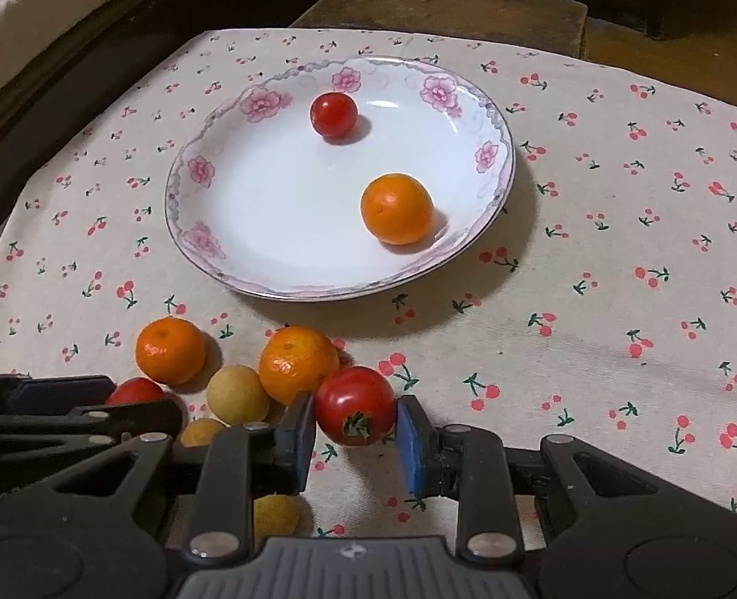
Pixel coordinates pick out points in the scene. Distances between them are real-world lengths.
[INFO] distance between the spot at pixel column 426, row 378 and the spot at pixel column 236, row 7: 50 cm
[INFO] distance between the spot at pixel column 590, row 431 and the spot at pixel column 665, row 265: 10 cm
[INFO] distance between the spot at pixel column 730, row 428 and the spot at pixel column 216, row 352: 25 cm
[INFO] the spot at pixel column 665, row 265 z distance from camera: 21 cm
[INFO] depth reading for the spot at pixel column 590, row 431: 18 cm
